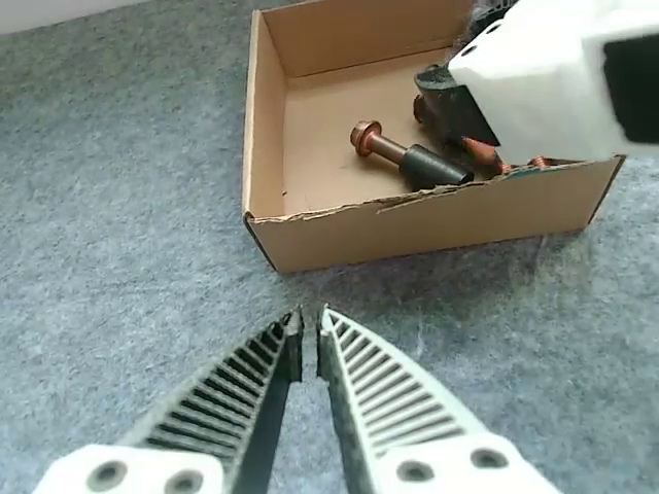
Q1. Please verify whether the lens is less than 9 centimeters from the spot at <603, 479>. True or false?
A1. False.

